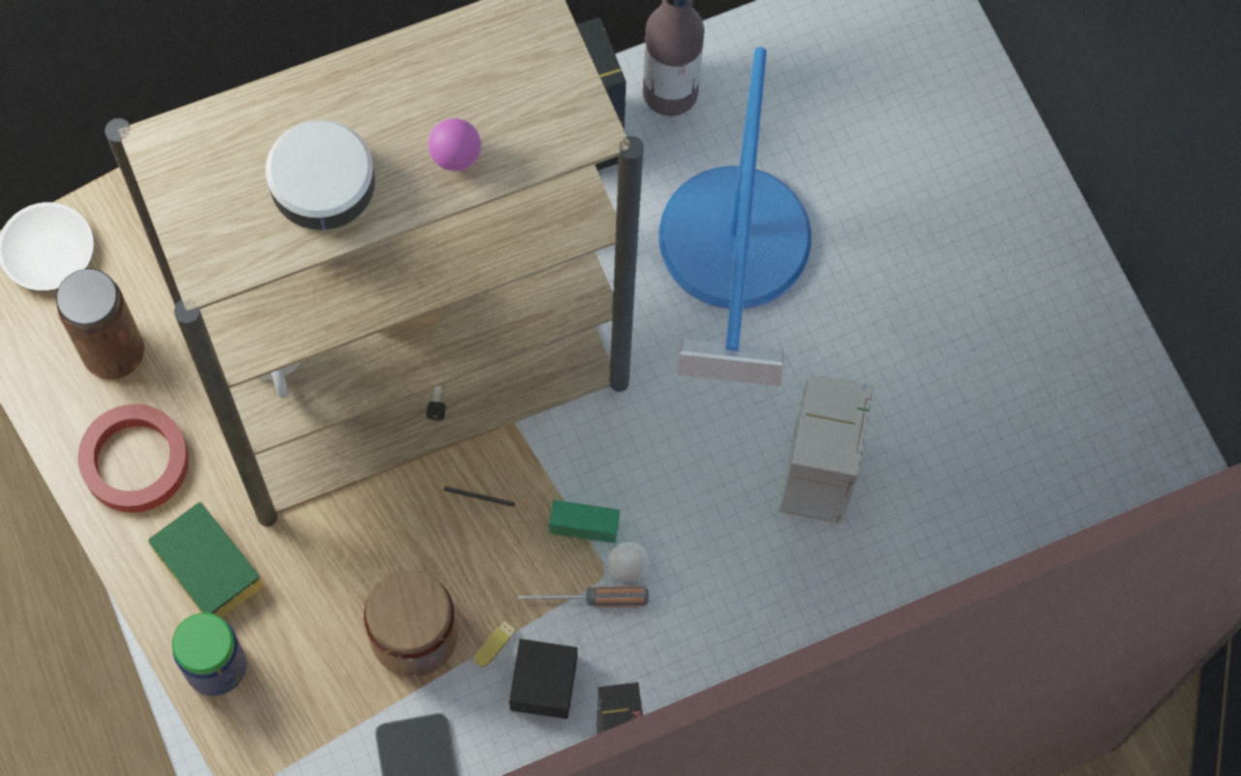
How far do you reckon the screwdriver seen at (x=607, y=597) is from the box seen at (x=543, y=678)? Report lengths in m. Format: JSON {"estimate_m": 0.11}
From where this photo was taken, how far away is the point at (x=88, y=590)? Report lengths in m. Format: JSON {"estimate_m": 3.42}
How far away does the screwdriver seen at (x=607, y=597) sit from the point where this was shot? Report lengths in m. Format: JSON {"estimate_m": 2.49}
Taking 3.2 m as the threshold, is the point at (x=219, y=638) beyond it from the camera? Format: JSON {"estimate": false}
